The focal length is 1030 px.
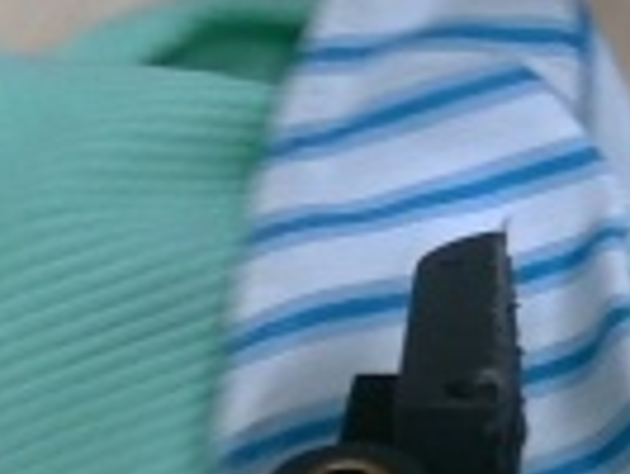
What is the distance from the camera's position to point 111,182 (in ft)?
0.505

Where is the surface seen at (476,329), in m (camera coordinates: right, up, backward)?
(0.014, -0.008, -0.084)

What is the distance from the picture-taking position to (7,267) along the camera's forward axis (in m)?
0.151

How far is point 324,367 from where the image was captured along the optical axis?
0.455ft

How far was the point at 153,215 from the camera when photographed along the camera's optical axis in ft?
0.501

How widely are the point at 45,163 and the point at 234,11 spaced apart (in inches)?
2.04

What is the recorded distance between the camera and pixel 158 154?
0.523 ft

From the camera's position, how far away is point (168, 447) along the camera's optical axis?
136mm

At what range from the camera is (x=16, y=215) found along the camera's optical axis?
0.154 meters

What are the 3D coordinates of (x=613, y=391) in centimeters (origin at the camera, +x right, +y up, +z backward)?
(4.2, -2.2, -14.1)

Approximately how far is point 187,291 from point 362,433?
64 mm

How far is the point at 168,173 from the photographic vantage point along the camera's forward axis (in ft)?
0.522

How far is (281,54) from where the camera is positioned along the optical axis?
0.623 ft

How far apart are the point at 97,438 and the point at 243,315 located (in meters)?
0.024

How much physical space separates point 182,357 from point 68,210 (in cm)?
2.6

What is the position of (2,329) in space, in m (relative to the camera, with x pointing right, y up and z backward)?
(-0.041, -0.013, -0.149)
